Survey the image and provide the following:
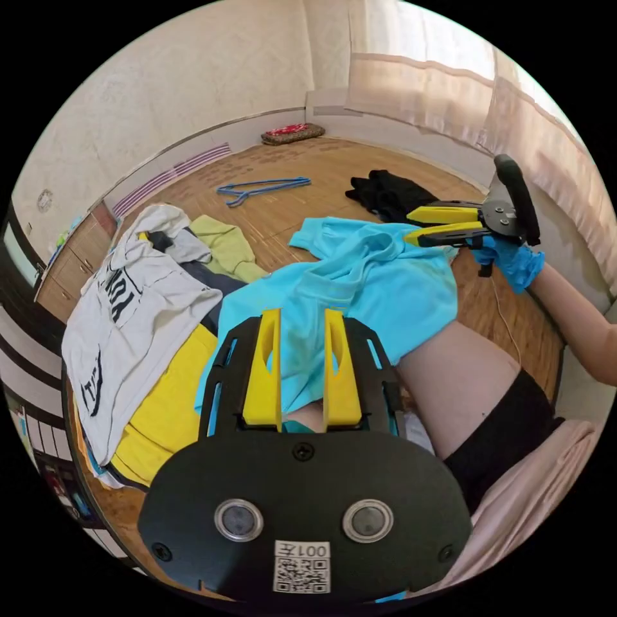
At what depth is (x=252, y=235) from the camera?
0.526 m

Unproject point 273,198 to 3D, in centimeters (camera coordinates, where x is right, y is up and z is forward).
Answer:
(-15.6, 48.5, 66.9)

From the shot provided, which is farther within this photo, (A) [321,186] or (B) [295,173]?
(B) [295,173]

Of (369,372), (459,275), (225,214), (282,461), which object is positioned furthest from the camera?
(459,275)

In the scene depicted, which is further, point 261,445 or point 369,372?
point 369,372

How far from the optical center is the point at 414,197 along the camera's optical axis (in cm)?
46.1

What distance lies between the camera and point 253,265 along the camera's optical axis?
0.429m

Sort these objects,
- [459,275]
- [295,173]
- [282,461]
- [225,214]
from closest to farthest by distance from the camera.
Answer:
[282,461] < [225,214] < [295,173] < [459,275]

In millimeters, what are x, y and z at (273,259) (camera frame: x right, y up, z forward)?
(-95, 139, 453)

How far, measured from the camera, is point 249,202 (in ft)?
2.216

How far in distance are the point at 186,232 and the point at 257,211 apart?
27.7 centimetres

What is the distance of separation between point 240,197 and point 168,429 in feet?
2.749

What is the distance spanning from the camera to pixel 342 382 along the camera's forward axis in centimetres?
7.5

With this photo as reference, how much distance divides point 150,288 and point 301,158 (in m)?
1.289

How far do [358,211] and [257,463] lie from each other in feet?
2.257

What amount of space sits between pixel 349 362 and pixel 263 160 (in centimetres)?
165.5

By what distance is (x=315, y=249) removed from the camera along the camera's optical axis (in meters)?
0.418

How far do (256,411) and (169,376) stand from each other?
34.0 cm

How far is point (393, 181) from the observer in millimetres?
498

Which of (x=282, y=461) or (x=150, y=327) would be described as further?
(x=150, y=327)

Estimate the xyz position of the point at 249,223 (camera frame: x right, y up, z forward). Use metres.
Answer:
(-0.214, 0.311, 0.570)

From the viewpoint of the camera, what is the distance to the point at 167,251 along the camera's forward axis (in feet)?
1.411

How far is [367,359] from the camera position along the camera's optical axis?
85 mm
